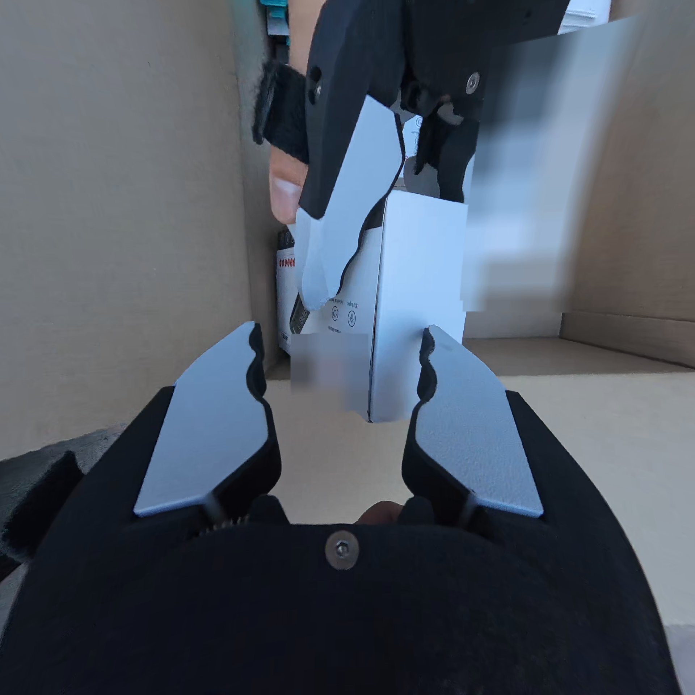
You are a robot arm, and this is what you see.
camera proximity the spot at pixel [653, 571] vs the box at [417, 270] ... the box at [417, 270]
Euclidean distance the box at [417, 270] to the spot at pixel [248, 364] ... 85 mm
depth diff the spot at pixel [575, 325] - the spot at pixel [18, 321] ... 260 mm
